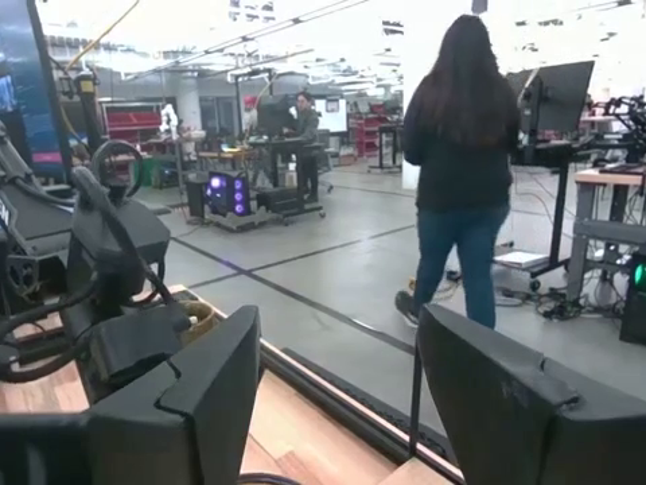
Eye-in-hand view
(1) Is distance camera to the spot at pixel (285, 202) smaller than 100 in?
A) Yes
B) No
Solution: B
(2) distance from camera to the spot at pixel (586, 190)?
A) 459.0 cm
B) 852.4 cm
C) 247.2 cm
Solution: C
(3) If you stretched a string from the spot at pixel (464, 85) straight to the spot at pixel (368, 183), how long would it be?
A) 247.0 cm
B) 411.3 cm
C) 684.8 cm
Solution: B
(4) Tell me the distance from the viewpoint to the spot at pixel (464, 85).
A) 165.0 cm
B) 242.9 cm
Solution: A
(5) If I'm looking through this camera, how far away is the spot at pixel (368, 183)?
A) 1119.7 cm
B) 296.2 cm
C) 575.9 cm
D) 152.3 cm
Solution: C
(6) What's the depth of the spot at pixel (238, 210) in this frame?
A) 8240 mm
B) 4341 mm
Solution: B
